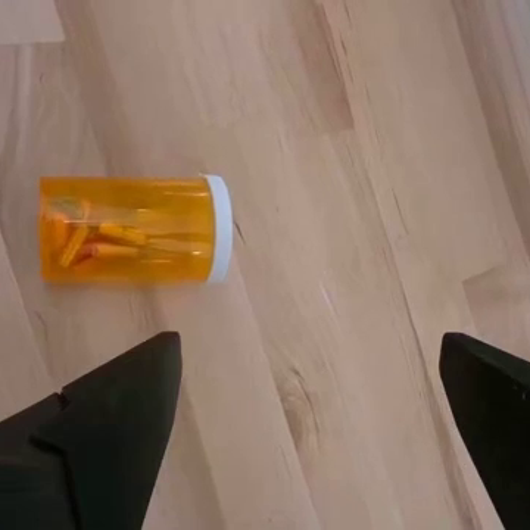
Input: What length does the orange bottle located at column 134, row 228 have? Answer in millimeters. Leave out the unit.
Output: 71
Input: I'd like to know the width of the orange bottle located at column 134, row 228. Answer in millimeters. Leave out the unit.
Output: 40
